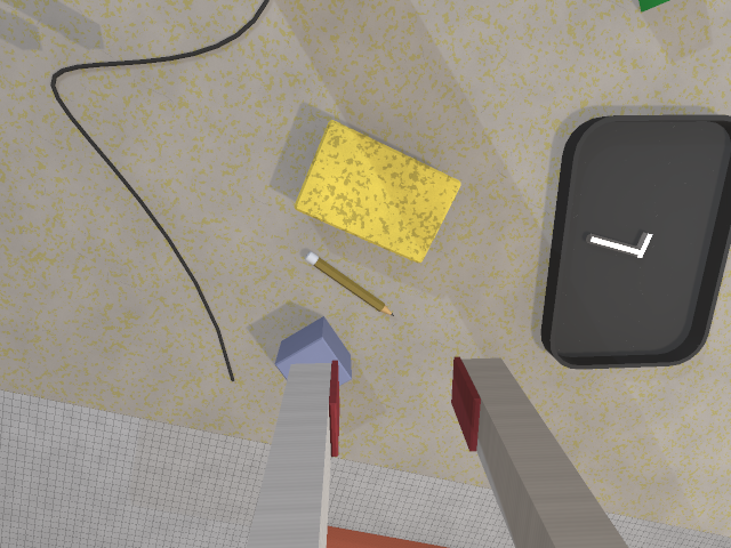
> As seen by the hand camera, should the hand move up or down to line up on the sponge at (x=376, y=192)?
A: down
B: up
B
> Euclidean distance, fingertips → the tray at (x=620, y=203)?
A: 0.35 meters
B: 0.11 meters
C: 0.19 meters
A
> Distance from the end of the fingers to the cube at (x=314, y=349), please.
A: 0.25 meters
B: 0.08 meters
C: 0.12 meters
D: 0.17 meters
A
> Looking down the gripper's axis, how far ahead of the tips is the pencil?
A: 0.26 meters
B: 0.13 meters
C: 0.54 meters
A
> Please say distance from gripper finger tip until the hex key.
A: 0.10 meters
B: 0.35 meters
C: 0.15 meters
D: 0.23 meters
B
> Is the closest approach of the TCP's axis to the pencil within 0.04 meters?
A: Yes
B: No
B
